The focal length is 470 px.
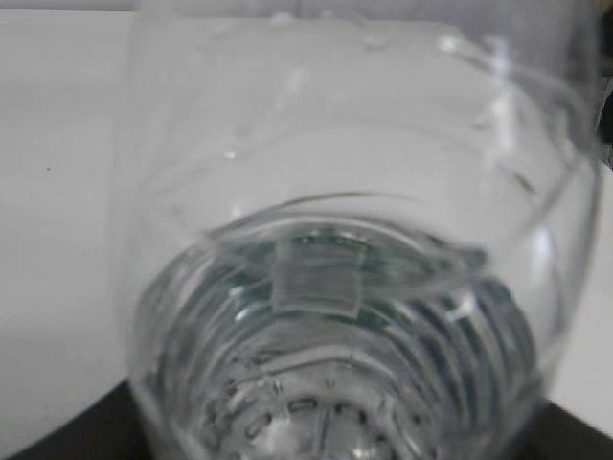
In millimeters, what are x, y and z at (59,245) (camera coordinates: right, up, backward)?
(-111, -14, -214)

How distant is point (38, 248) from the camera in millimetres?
211

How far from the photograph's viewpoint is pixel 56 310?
18.3 cm

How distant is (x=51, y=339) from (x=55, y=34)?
0.38 metres

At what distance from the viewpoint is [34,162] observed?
0.27 m

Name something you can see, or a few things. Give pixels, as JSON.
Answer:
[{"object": "bottle", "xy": [354, 287]}]

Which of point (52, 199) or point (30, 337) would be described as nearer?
point (30, 337)

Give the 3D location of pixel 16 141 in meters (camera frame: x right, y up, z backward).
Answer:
(-0.175, 0.044, -0.288)

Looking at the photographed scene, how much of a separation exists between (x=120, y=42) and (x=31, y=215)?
0.27m

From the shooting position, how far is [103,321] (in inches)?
7.05

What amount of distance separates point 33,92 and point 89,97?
0.04 metres

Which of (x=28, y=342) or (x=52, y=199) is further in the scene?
(x=52, y=199)

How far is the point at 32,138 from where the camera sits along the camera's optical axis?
0.958 ft

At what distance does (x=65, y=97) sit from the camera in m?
0.34

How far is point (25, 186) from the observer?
0.25 meters

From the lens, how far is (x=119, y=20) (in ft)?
1.63

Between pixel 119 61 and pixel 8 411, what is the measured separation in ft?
1.05

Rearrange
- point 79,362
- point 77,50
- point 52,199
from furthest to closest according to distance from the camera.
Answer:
point 77,50 > point 52,199 > point 79,362
